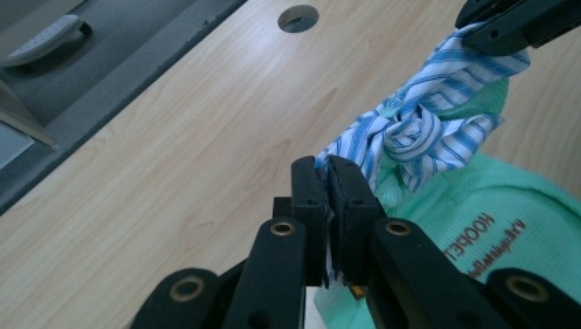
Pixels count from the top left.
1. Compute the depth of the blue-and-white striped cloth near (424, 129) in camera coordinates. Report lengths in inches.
4.0
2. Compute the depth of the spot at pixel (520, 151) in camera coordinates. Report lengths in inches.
9.1
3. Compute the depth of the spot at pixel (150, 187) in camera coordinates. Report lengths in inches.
11.1
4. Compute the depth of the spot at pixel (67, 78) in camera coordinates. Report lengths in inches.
50.1
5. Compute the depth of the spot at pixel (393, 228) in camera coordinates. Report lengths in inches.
2.8
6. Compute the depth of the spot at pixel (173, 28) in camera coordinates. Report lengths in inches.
50.6
